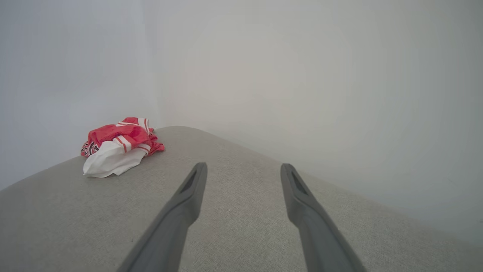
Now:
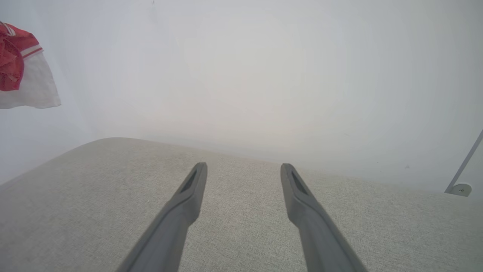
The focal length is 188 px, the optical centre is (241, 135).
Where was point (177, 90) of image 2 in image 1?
[254, 92]
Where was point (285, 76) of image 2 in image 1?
[390, 99]
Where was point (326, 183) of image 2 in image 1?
[431, 241]
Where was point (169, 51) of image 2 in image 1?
[257, 51]
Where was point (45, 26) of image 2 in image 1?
[142, 13]
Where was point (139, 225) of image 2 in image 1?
[221, 237]
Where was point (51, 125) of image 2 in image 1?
[132, 103]
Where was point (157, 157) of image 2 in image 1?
[232, 160]
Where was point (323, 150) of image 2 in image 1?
[415, 191]
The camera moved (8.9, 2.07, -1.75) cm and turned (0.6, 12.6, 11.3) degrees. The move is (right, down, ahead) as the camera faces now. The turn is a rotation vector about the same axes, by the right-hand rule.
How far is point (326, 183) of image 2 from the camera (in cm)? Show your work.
Match in image 1: (431, 241)
Lens distortion: too large to triangulate
Estimated depth ~ 33.0 cm
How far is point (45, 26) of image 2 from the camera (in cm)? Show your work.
Match in image 1: (142, 13)
Lens distortion: too large to triangulate
Estimated depth ~ 66.3 cm
